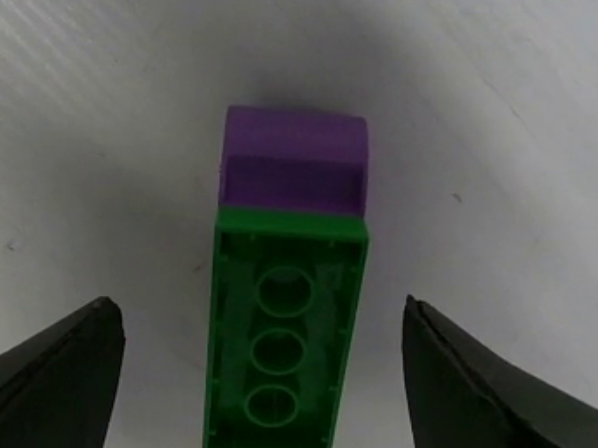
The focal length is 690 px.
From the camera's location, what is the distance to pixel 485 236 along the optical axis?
0.177 metres

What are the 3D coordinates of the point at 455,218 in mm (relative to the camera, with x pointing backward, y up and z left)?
(-175, 1, -40)

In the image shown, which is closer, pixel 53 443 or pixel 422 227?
pixel 53 443

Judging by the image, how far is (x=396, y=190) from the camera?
0.171 m

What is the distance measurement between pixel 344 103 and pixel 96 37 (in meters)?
0.057

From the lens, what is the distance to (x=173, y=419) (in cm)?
20.2

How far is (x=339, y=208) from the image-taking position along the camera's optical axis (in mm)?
145

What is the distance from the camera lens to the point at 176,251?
0.578 ft

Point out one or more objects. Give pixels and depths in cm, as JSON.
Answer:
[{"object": "dark green brick", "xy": [285, 333], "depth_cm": 15.2}, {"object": "purple brick", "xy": [293, 157], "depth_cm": 14.6}]

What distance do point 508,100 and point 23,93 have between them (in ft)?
0.368

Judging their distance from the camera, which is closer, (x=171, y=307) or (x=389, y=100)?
(x=389, y=100)

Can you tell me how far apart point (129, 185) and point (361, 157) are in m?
0.058

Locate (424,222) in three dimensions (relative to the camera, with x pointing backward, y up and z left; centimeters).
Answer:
(-17.5, 0.0, -3.2)

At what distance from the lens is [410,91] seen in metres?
0.159

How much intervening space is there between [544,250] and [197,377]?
10.2 cm

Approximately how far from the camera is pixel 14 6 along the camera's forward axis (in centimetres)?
14.7

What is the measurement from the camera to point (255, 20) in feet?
0.493

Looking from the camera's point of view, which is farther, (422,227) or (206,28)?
(422,227)
